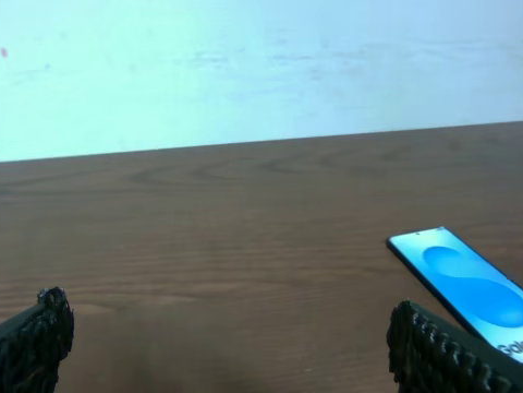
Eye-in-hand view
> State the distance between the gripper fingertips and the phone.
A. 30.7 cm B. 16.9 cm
A. 30.7 cm
